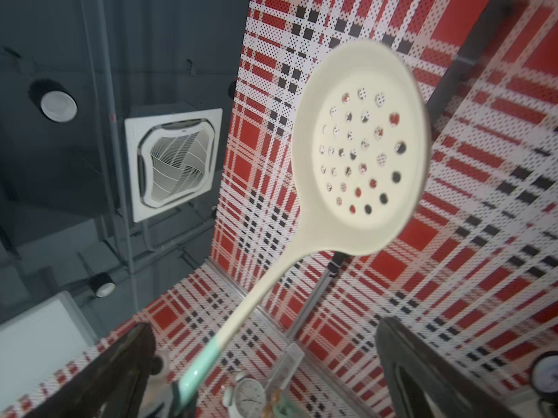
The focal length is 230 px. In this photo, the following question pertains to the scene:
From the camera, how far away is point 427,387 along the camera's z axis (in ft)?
0.240

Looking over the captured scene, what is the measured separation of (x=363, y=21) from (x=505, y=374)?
818 mm

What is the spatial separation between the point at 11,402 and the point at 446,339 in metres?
1.238

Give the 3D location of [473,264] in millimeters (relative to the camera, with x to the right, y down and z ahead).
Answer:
(425, 114, 548)

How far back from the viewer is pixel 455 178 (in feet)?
1.638

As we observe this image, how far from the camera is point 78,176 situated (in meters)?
2.231

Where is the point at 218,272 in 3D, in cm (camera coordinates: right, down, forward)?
(-28.6, 27.6, 107.9)

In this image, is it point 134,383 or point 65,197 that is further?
point 65,197

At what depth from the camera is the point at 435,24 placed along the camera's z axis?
0.422 m

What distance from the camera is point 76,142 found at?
6.777 ft

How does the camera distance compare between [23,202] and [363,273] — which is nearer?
[363,273]

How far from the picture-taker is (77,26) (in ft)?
5.537

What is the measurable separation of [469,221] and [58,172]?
296.0cm

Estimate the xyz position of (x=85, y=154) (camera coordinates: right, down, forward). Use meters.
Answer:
(-1.924, -0.501, 2.179)

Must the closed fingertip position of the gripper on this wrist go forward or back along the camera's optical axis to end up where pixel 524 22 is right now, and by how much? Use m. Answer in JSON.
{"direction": "forward", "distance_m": 0.278}

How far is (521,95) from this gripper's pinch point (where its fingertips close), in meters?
0.553

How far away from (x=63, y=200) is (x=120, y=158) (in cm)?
92.8

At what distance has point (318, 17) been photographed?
51.0cm

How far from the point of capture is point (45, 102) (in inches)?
43.53

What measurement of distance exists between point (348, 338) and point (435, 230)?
0.464 metres

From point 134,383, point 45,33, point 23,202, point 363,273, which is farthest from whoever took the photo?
point 23,202

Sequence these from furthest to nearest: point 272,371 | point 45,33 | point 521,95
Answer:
1. point 45,33
2. point 272,371
3. point 521,95

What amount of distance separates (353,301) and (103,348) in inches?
33.08

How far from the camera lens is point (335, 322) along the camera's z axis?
821 millimetres

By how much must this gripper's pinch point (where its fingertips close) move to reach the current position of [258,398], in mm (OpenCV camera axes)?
(-59, 496, 629)

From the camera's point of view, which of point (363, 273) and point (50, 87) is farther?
point (50, 87)

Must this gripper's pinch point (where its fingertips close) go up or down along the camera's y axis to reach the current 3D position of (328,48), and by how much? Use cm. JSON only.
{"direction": "up", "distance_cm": 38.0}
